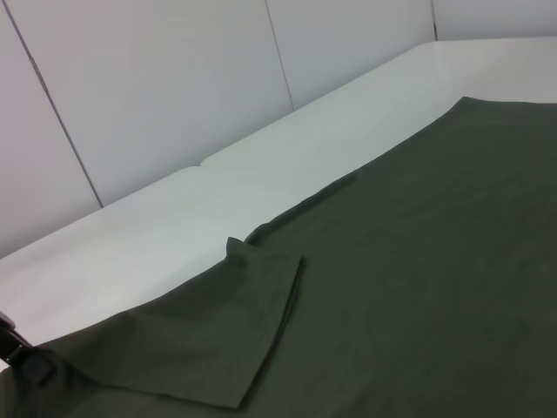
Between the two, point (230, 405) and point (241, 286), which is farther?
point (241, 286)

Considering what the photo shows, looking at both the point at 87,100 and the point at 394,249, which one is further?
the point at 87,100

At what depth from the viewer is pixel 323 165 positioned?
2.323ft

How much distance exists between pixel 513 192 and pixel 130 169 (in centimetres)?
56.9

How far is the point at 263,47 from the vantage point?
35.91 inches

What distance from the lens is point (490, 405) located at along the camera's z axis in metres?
0.312

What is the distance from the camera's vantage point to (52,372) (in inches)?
17.78

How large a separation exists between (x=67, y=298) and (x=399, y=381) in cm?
39.1

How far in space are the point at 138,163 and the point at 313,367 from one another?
22.02 inches

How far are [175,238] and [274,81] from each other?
1.380 ft

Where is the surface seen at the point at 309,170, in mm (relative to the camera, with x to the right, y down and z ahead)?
(35, -55, 709)

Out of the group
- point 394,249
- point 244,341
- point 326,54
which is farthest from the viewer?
point 326,54

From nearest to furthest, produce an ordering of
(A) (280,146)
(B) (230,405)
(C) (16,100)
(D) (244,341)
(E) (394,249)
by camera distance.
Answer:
(B) (230,405)
(D) (244,341)
(E) (394,249)
(C) (16,100)
(A) (280,146)

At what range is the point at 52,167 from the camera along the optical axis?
30.34 inches

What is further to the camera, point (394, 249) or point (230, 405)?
point (394, 249)

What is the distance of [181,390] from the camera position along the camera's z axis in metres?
0.396

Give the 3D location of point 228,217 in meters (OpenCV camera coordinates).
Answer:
(-0.068, 0.008, 0.650)

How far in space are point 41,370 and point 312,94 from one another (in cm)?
70.5

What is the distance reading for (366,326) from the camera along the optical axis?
401 millimetres

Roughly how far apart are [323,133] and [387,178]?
229 millimetres

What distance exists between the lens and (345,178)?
650mm

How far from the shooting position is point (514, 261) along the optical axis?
0.420m

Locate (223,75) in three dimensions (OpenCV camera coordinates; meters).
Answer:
(-0.100, -0.227, 0.884)
